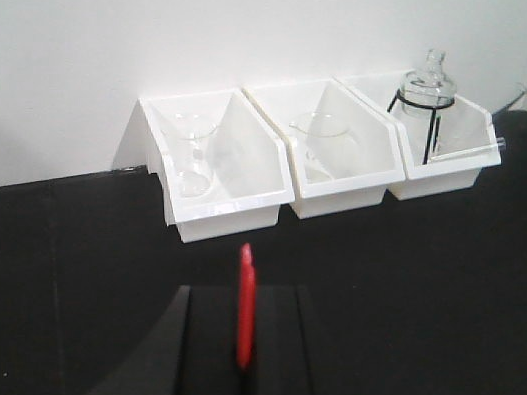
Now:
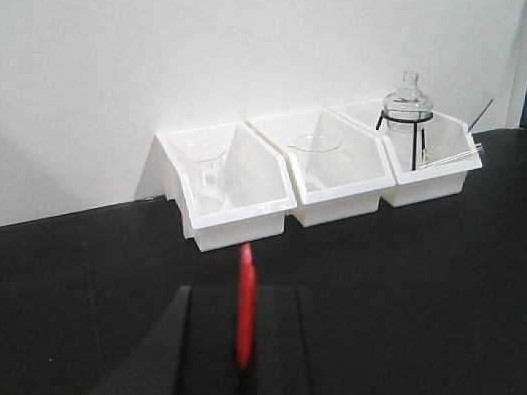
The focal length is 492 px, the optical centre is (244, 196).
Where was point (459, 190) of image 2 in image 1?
[471, 184]
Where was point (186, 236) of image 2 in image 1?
[168, 222]
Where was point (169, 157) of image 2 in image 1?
[152, 131]
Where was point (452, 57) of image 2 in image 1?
[478, 28]
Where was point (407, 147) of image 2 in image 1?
[421, 136]
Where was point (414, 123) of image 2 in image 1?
[433, 110]
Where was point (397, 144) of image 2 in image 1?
[411, 132]
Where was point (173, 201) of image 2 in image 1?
[155, 175]
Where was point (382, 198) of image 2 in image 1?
[388, 190]
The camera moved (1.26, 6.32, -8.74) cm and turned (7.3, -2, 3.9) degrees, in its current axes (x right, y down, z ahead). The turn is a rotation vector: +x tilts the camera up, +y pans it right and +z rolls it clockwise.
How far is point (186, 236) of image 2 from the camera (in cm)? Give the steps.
In image 1: (168, 222)
Lens distortion: small
Corrected for the turn = (168, 222) rotated by (-7.3, 2, -3.9) degrees = (189, 290)
Disparity in y = 290 - 236 = 54 px
Pixels from centre = 290 - 196 = 94 px
Depth = (focal length × move down - pixels from centre × move ahead) / disparity = (492 × 6.32 - 94 × (-8.74)) / 54 = (3109.44 - (-821.56)) / 54 = 3931 / 54 = 72.8 cm
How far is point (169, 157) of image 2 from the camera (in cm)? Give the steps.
In image 1: (152, 131)
Lens distortion: small
Corrected for the turn = (152, 131) rotated by (-7.3, 2, -3.9) degrees = (168, 200)
Disparity in y = 200 - 157 = 43 px
Pixels from centre = 200 - 196 = 4 px
Depth = (focal length × move down - pixels from centre × move ahead) / disparity = (492 × 6.32 - 4 × (-8.74)) / 43 = (3109.44 - (-34.96)) / 43 = 3144.4 / 43 = 73.1 cm
